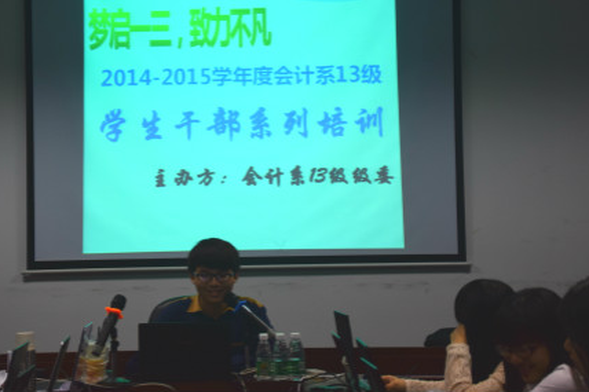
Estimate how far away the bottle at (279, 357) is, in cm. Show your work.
Opposite edges: (280, 332), (280, 377)
True size ≈ 16.6 cm
Size in pixels = 377 − 332 = 45 px
Focal length ≈ 1640 px
Depth = focal length × true size ÷ size in pixels = 1640 × 16.6 ÷ 45 = 605.0 cm
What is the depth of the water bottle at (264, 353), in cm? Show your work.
Opposite edges: (263, 333), (264, 379)
True size ≈ 17.1 cm
Size in pixels = √((264 − 263)² + (379 − 333)²) = 46 px
Depth = focal length × true size ÷ size in pixels = 1640 × 17.1 ÷ 46 = 609.7 cm
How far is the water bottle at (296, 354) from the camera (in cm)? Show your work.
Opposite edges: (296, 332), (296, 376)
True size ≈ 16.5 cm
Size in pixels = 376 − 332 = 44 px
Depth = focal length × true size ÷ size in pixels = 1640 × 16.5 ÷ 44 = 615.0 cm
